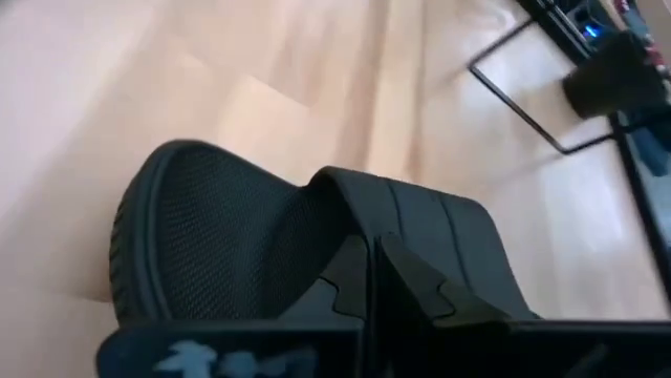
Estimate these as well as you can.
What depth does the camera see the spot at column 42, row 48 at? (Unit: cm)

13.4

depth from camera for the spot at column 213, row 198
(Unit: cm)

12.6

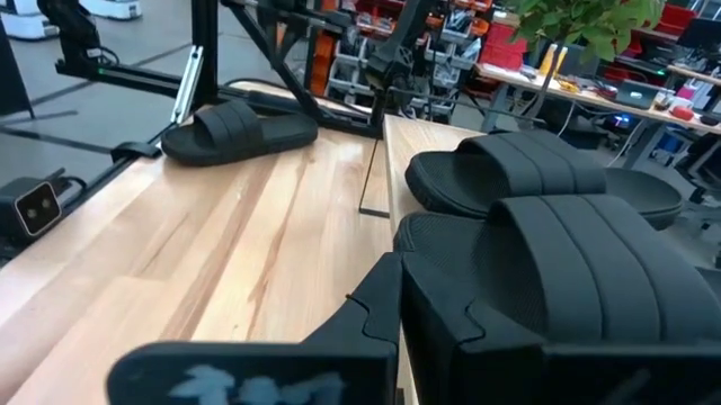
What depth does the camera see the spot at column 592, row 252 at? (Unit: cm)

17.2

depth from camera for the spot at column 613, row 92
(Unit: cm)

224.4

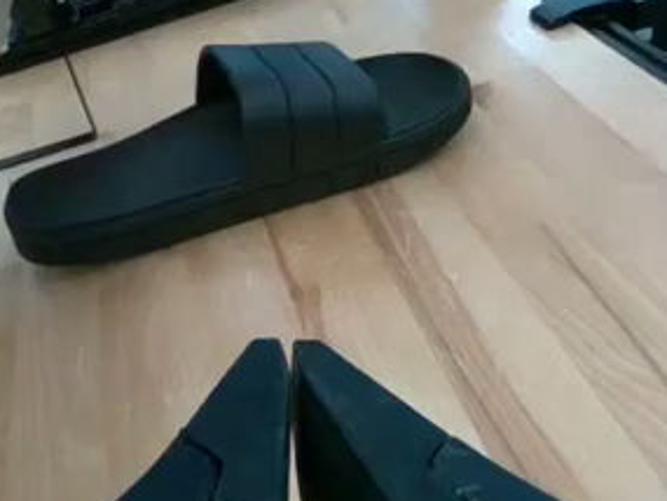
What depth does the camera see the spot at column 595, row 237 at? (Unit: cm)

35.8

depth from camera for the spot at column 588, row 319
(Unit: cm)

32.3

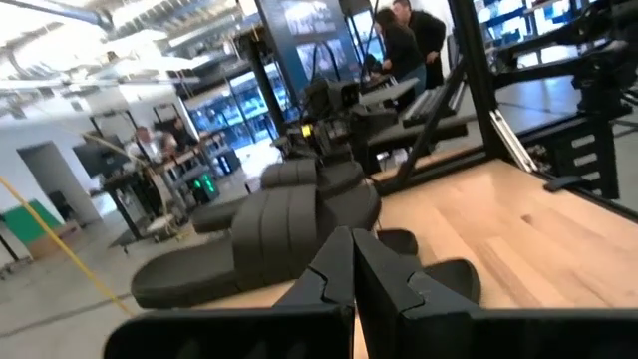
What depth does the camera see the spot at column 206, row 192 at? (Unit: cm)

497.3

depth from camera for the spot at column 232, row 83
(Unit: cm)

527.3

